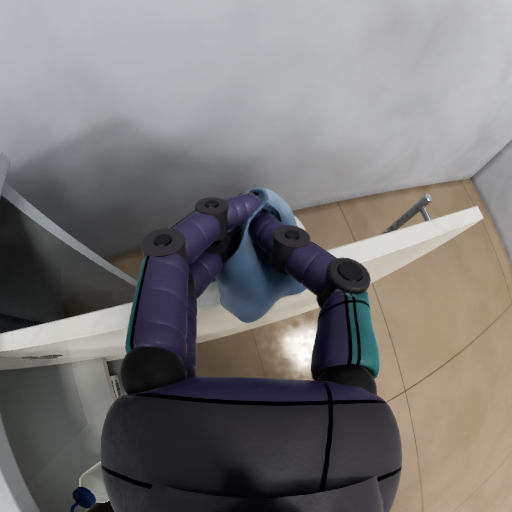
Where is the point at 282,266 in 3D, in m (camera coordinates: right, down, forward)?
(0.009, 0.003, 0.081)

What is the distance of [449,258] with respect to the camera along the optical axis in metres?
1.163

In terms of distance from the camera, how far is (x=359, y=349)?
0.047 meters

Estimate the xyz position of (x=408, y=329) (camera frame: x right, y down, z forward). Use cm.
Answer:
(74.3, 35.8, 101.8)

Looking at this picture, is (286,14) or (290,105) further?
(290,105)

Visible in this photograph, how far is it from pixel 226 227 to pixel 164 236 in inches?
0.95

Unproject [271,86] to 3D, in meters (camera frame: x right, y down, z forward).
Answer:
(0.037, -0.403, 0.496)

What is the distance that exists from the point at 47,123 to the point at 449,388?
1.889 metres

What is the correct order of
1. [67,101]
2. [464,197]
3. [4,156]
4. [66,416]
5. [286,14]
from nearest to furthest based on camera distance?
[4,156], [286,14], [67,101], [66,416], [464,197]

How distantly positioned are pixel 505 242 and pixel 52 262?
2.493m

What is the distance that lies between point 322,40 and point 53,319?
1331 millimetres

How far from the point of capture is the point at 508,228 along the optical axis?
1165 mm

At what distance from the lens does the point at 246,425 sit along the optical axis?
0.088ft

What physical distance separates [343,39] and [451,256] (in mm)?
1342

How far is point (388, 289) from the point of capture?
3.544 feet

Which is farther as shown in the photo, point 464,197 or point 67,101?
point 464,197

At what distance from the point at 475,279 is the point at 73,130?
1988 mm

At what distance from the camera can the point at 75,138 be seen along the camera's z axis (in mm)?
433

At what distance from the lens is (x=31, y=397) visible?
0.381 meters

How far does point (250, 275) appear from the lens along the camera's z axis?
0.088 metres

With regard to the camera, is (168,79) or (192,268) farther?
(168,79)

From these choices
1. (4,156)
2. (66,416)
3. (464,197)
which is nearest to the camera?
(4,156)

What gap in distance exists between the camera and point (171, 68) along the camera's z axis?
38.0cm
